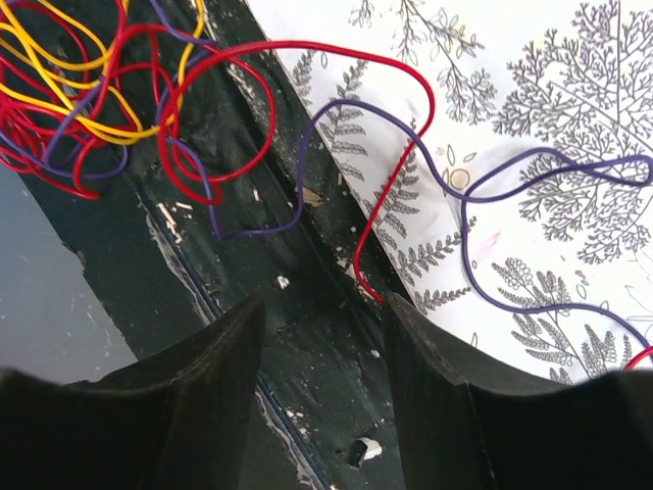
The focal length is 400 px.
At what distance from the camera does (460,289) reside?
0.522 ft

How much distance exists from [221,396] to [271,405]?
0.389 feet

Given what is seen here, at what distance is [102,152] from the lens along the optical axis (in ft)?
0.607

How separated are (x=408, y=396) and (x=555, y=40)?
0.405 feet

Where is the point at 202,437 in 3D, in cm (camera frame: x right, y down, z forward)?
(-2.3, 3.5, 7.4)

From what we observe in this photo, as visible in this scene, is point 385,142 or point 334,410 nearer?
point 385,142

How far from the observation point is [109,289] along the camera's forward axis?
20.4cm

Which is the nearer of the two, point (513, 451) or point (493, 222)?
point (513, 451)

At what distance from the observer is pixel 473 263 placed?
0.510 ft

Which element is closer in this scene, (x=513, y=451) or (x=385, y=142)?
(x=513, y=451)

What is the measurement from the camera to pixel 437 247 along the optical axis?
15.7 cm

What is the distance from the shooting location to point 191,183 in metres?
0.181

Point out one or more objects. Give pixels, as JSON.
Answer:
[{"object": "red cable", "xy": [406, 155]}, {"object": "purple cable", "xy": [531, 174]}]

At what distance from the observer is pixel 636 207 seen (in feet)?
0.449

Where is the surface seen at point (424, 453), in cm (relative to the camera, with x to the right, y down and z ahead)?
(2.1, 4.3, 8.4)

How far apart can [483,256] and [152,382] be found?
0.126m

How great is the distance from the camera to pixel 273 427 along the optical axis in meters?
0.198

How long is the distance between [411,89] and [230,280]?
0.375ft
